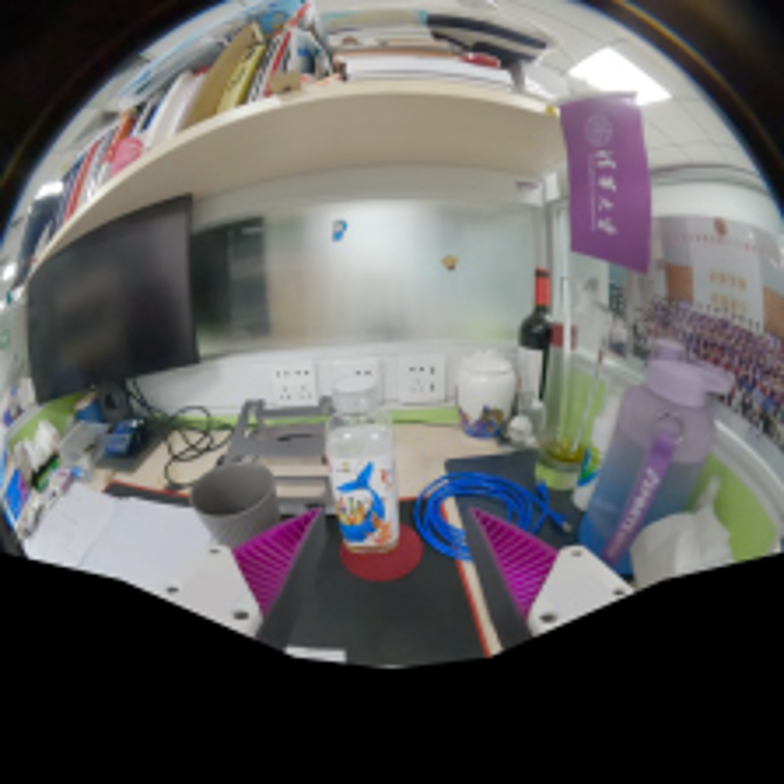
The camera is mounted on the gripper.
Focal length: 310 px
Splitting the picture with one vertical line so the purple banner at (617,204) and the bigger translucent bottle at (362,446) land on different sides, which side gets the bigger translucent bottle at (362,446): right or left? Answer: Left.
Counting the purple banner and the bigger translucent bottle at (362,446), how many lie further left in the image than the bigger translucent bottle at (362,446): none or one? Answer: None.
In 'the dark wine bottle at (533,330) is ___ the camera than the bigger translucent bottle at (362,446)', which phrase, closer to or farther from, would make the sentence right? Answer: Farther from.
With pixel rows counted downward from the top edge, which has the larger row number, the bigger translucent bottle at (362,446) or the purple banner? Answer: The bigger translucent bottle.
